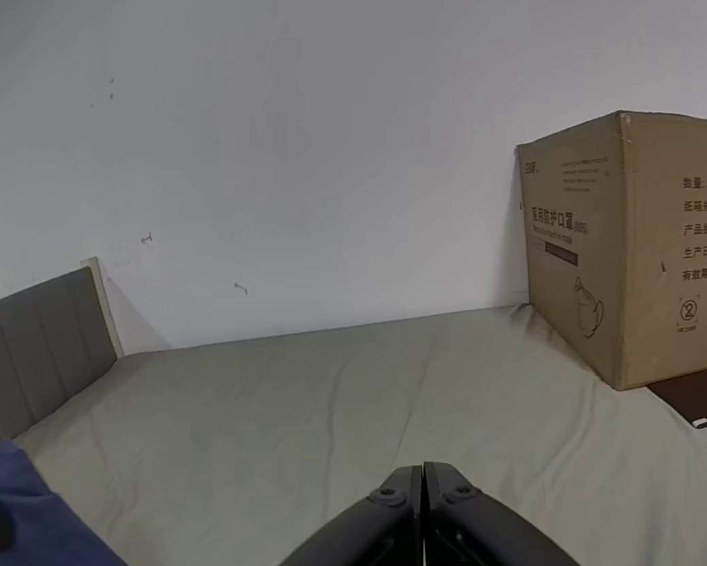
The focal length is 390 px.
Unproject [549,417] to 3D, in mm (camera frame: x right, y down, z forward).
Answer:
(312, 220, 546)

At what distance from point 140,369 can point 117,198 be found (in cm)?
58.7

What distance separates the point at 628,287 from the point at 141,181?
140.5 cm

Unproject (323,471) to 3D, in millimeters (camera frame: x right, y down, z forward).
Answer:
(-54, 279, 540)

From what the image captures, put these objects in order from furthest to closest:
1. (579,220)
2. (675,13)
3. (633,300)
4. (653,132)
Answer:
(675,13) > (579,220) > (633,300) > (653,132)

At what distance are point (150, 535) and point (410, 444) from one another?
1.393 ft

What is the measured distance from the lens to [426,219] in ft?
3.70

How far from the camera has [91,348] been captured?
1.17 metres

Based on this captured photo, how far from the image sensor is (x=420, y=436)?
1.911 feet

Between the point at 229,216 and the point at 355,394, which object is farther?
the point at 229,216

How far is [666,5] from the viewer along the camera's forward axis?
813 millimetres

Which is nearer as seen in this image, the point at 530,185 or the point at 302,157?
the point at 530,185

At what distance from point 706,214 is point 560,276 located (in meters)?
0.40

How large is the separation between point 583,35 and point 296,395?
131.8 centimetres

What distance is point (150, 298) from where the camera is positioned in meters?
1.29

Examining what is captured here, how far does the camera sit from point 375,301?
3.935 ft

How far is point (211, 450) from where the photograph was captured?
0.64 meters

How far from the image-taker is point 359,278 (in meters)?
1.19

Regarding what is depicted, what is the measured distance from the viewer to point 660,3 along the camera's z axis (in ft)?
2.68

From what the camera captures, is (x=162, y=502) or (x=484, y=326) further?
(x=484, y=326)

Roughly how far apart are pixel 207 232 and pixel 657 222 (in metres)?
1.20

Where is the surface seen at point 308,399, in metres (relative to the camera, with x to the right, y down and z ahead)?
(-0.097, 0.237, 0.774)

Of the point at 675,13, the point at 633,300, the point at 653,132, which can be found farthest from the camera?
the point at 675,13
